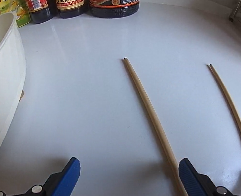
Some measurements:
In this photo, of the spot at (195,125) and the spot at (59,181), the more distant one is the spot at (195,125).
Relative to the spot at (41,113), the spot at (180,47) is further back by 0.06 meters.
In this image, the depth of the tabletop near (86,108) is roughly 0.15 meters.
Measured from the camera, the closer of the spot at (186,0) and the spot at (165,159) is the spot at (165,159).
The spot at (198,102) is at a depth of 0.15 meters.
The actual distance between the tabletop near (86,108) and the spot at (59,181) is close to 0.09 meters.
